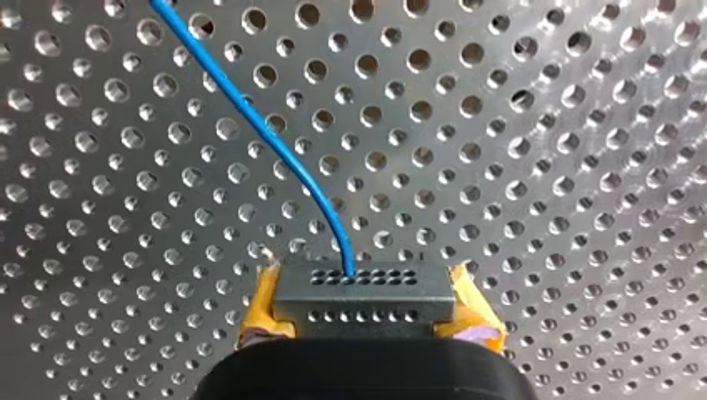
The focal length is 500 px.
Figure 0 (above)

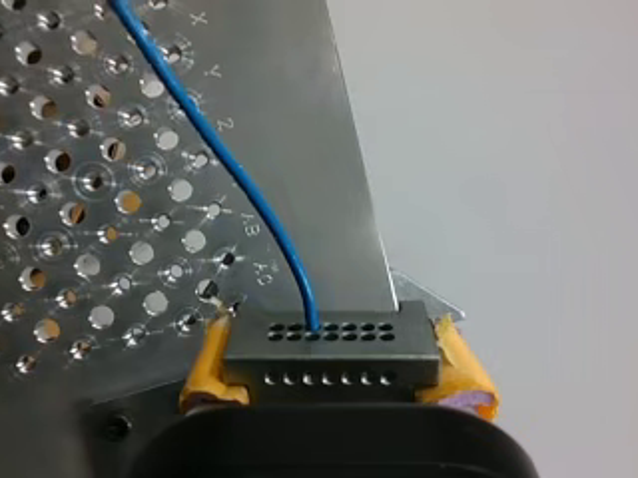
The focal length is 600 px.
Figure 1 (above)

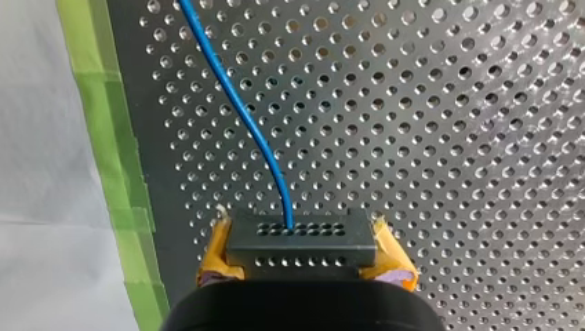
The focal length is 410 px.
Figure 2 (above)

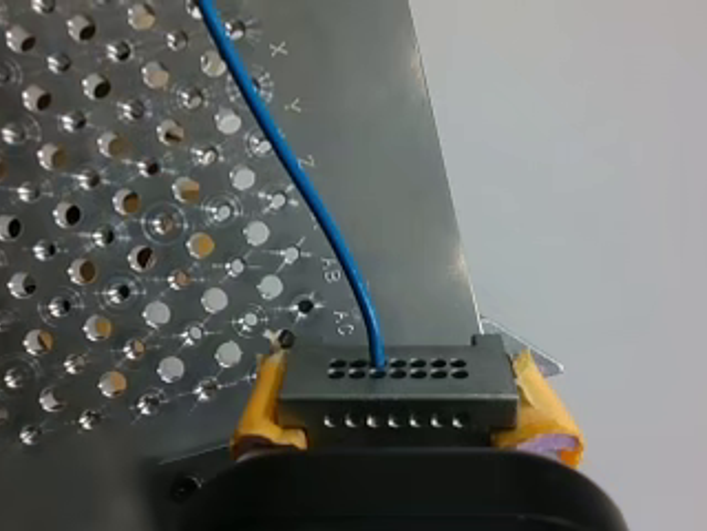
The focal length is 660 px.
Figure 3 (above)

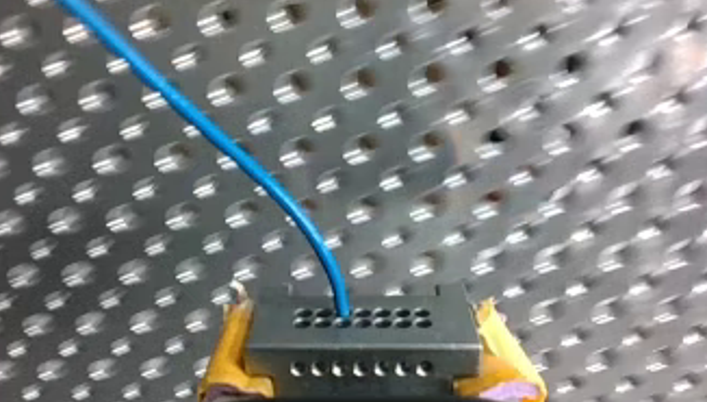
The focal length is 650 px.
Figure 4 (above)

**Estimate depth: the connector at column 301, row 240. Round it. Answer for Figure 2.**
About 5in.

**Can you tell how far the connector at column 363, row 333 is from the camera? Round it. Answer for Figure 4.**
About 5in.

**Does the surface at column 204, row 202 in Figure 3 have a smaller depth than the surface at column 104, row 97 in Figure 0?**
No.

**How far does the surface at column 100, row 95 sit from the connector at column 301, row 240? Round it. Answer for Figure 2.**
About 11in.

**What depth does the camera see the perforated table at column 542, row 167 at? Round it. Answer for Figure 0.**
About 9in.

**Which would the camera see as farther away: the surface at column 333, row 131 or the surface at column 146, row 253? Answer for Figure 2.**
The surface at column 146, row 253.

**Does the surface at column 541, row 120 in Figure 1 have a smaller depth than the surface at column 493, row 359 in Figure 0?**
No.

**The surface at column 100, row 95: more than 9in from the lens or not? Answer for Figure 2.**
Yes.

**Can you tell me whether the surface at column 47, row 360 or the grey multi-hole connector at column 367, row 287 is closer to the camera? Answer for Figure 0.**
The grey multi-hole connector at column 367, row 287.

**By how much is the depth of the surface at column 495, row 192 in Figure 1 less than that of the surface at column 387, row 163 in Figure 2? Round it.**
3in.

